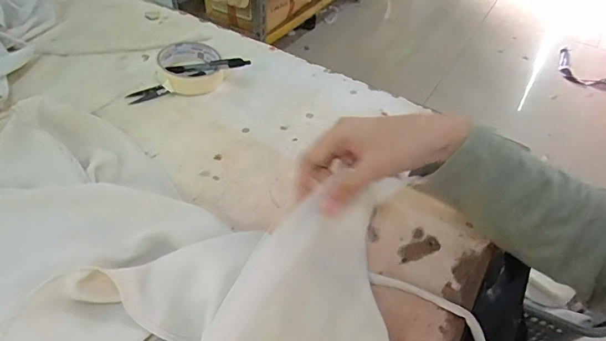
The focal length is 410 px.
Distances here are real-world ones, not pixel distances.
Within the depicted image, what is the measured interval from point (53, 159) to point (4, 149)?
54 mm

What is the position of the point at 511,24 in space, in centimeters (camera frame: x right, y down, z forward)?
(113.0, -79.6, 221.4)

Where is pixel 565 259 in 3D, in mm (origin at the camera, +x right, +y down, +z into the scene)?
(219, 74, 340)

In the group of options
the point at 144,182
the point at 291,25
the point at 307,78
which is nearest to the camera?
the point at 144,182

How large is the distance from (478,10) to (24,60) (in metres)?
2.550

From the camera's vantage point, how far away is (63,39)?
60.6cm

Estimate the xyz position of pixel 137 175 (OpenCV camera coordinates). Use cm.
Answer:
(-17.2, 0.5, 42.2)

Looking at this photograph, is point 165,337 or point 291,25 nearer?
point 165,337

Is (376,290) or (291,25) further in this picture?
(291,25)

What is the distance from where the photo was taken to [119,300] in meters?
0.309

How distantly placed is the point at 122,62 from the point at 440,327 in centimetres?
52.5

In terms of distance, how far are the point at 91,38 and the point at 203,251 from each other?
0.450 metres

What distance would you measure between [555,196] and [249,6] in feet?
5.064

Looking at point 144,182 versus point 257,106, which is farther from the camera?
point 257,106

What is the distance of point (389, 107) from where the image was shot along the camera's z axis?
0.531 metres

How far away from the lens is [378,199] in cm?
34.1

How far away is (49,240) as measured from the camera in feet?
1.124

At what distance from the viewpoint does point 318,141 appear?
0.325 m

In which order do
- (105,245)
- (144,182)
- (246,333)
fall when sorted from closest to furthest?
(246,333) → (105,245) → (144,182)

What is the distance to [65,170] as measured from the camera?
0.409m

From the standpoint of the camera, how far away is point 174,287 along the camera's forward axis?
0.317 metres

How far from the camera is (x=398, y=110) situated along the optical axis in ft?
1.738

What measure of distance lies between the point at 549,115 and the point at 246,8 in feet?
4.368
